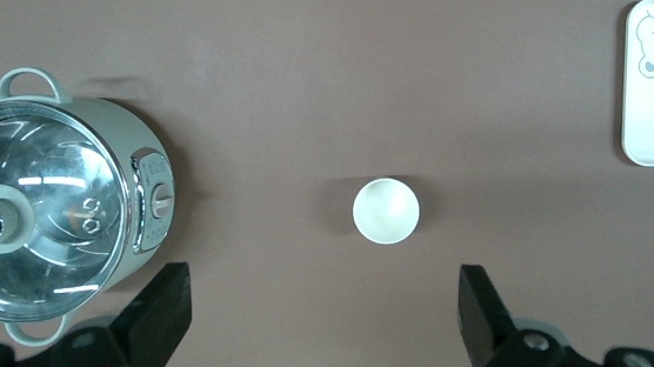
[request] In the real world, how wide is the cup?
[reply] I'd put it at 78 mm.
